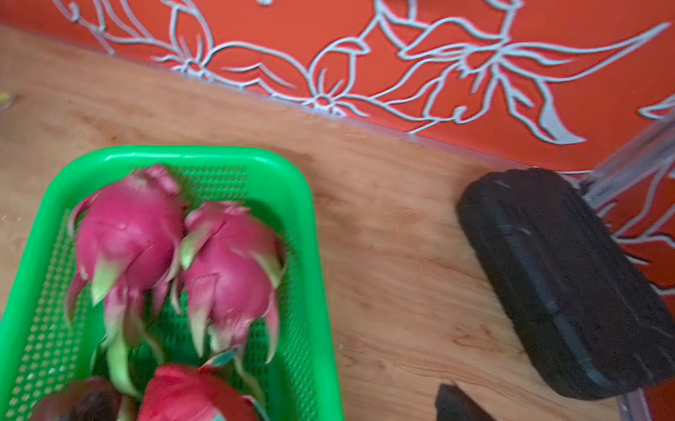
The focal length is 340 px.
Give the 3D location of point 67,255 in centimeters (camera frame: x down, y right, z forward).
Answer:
(4.1, -26.4, 29.1)

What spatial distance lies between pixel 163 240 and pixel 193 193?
3.44 inches

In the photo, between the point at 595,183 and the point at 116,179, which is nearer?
the point at 116,179

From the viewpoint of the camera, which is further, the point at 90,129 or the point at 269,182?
the point at 90,129

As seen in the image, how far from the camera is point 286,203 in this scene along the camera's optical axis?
1.239 feet

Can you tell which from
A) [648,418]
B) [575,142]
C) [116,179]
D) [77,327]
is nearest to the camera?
[77,327]

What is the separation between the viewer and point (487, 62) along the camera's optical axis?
1.710 feet

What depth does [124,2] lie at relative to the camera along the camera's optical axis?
497 millimetres

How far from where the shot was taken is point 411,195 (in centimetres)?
53.5

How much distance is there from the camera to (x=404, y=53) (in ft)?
1.716

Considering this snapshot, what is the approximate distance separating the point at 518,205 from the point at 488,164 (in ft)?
0.523

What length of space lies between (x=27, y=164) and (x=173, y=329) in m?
0.308

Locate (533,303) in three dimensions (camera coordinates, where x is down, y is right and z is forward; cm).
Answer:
(9.7, 21.0, 42.3)

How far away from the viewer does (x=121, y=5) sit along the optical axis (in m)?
0.501

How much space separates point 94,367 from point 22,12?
2.045ft

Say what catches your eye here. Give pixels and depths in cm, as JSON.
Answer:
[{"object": "green perforated tray", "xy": [167, 153], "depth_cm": 34.7}]

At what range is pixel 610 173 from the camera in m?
0.625

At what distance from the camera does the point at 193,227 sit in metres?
0.319
